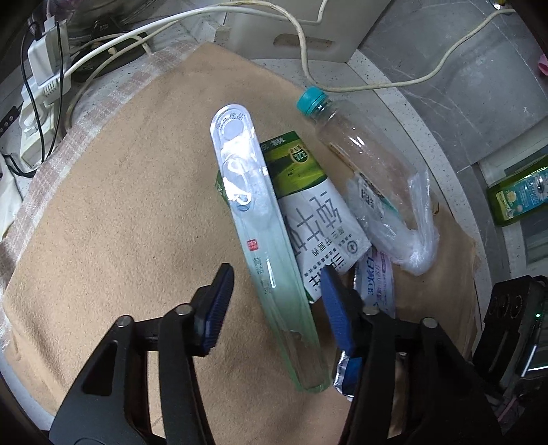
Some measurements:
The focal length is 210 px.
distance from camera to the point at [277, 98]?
21.2 cm

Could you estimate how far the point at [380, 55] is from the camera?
29.3 cm

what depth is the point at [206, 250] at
14.4 cm

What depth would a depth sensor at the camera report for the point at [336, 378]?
13.0 cm

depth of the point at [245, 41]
21.0 cm

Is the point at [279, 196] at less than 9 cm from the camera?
no

